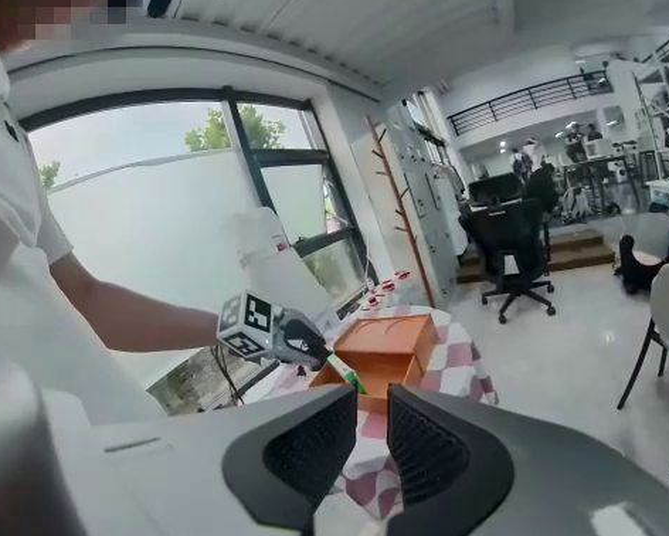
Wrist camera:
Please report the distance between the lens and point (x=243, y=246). Looks like 951mm.
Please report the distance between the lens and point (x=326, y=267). Looks like 2088mm.
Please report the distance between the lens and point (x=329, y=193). Looks like 2203mm.
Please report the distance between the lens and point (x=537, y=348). Looks like 906mm.
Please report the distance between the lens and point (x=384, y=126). Looks like 1309mm.
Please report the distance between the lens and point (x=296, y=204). Looks like 1907mm.
